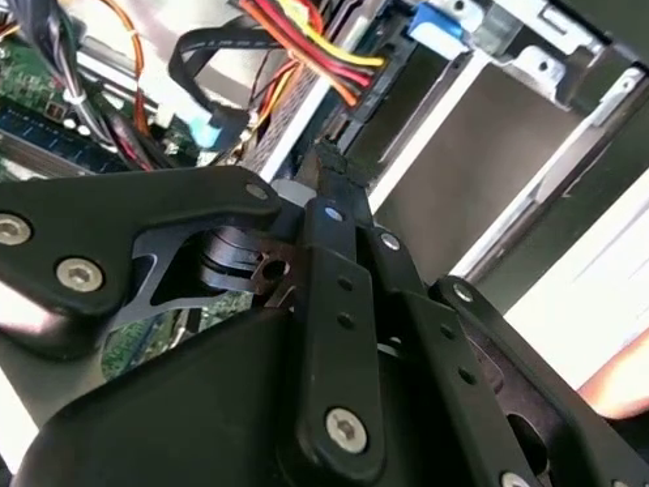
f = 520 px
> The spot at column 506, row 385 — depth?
0.106 m
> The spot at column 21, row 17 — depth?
0.197 m
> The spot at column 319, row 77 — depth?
0.175 m
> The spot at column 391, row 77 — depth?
0.162 m
